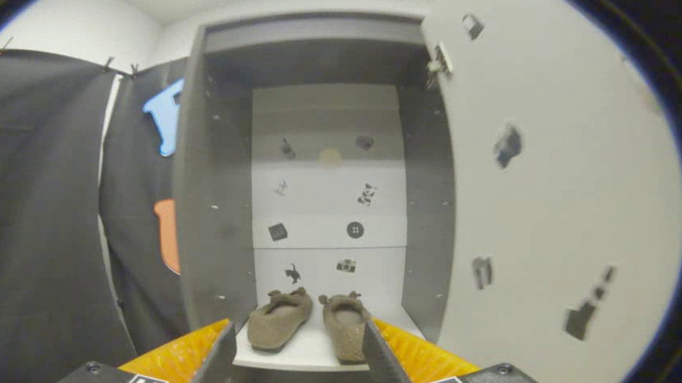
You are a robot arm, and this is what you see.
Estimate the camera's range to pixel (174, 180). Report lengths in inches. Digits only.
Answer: 11.4
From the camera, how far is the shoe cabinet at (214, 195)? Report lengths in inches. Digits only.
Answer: 15.0
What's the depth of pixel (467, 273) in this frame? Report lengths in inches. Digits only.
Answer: 11.8
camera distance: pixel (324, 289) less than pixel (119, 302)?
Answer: Yes
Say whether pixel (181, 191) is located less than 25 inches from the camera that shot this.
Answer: Yes
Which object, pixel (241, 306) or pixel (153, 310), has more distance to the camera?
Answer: pixel (153, 310)
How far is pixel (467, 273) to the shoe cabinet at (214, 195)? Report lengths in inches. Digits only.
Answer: 15.4
